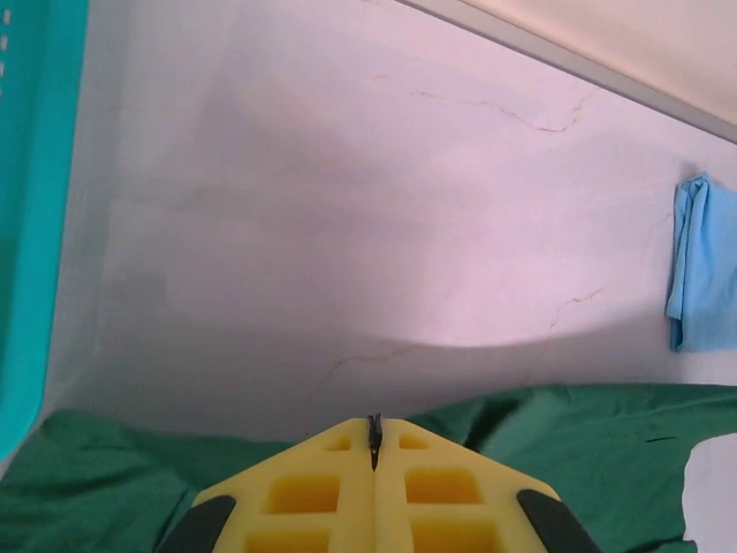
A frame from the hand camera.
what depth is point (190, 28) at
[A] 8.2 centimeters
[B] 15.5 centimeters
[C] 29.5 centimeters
[C]

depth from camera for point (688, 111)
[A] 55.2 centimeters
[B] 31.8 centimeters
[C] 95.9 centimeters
[A]

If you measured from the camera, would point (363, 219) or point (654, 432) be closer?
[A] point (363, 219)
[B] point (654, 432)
[A]

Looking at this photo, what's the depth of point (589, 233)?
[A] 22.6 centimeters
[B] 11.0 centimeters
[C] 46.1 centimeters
[C]

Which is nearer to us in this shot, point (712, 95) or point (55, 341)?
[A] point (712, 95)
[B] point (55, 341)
[B]

